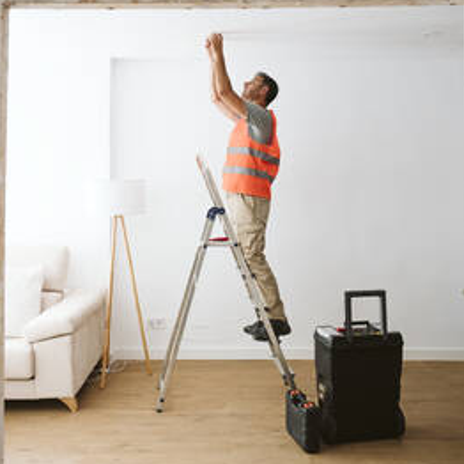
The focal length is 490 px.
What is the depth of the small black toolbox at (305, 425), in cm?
253.5
